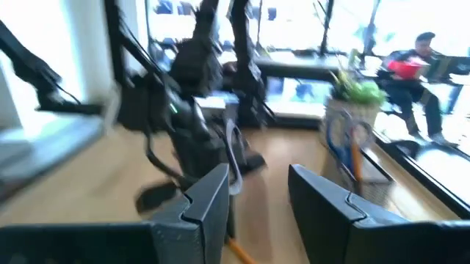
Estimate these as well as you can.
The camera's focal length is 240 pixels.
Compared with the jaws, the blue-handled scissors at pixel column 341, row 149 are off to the right.
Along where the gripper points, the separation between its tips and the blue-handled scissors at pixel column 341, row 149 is 8.7 inches.
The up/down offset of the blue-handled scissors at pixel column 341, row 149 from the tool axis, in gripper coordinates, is 3.6 inches down.
